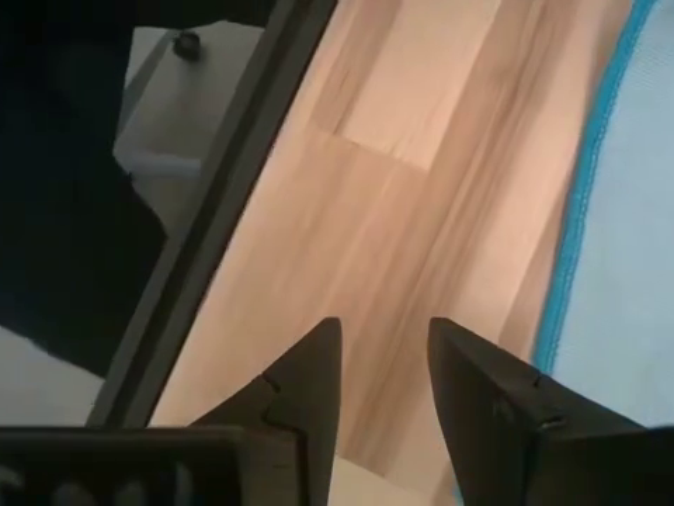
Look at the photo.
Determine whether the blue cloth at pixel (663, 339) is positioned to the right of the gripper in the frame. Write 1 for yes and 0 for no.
1
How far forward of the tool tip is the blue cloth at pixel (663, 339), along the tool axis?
Approx. 3.3 centimeters
